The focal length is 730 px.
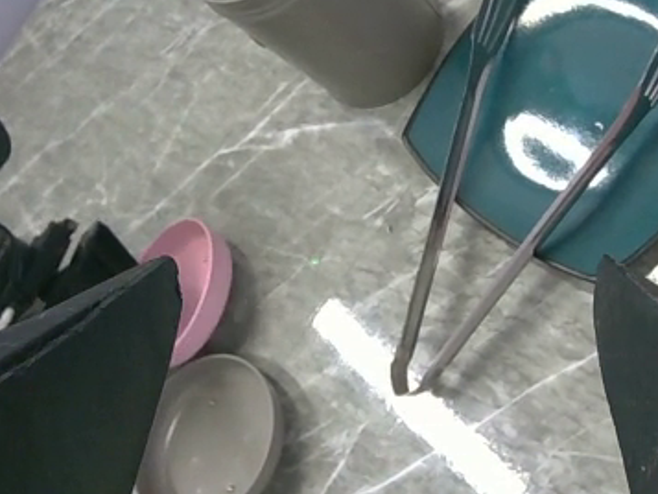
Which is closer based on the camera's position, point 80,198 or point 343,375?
point 343,375

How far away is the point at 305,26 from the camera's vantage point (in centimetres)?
41.9

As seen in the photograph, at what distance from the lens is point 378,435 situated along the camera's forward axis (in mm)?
466

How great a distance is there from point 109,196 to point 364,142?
25.4cm

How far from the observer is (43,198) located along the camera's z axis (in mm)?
700

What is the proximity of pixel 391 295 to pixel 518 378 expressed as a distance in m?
0.101

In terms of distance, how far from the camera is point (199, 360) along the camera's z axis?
527mm

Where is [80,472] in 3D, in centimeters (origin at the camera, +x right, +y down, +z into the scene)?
(-3.6, 3.3, 11.4)

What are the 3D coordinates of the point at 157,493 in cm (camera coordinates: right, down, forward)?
(-11.6, 16.8, 52.8)

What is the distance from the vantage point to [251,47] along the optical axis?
0.599 meters

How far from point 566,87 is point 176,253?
0.322 m

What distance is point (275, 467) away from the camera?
0.485 meters

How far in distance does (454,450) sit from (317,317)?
0.430ft

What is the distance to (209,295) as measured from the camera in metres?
0.512

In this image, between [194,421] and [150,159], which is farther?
[150,159]

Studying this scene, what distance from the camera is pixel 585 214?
0.404m

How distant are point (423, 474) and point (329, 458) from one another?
6.7 centimetres

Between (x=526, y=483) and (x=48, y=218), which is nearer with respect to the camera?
(x=526, y=483)

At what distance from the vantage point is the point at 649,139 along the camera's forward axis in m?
0.394

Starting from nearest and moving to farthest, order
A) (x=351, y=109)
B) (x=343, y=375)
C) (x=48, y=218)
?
1. (x=343, y=375)
2. (x=351, y=109)
3. (x=48, y=218)

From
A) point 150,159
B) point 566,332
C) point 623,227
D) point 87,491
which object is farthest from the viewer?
point 150,159

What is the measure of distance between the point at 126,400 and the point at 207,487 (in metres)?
0.409

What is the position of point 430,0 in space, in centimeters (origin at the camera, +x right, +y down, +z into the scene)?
(7.1, -17.3, 49.3)
